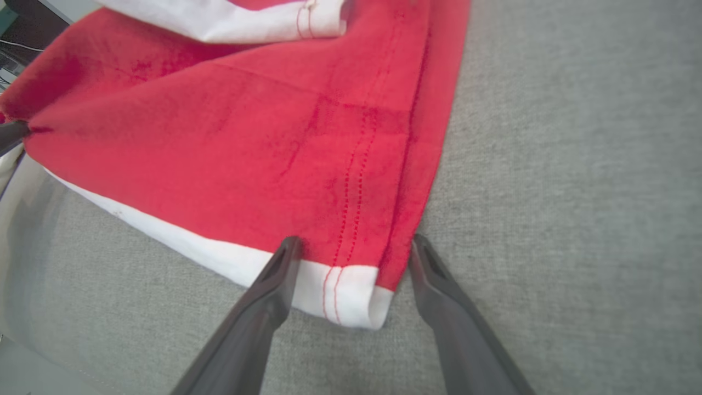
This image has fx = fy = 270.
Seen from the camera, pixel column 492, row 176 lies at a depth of 0.10 metres.
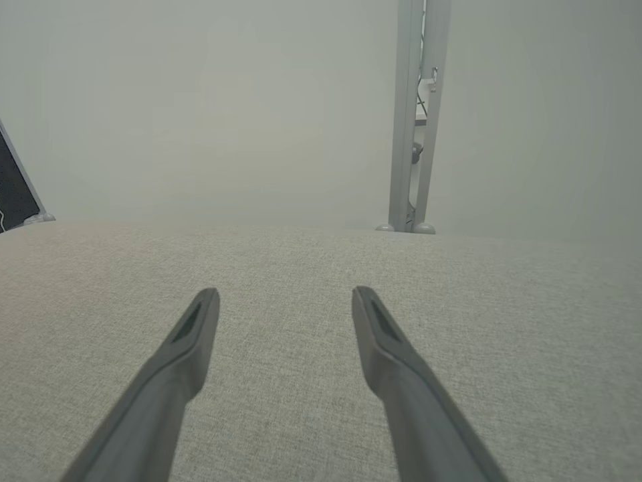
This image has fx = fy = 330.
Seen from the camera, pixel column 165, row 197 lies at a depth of 0.75 metres.
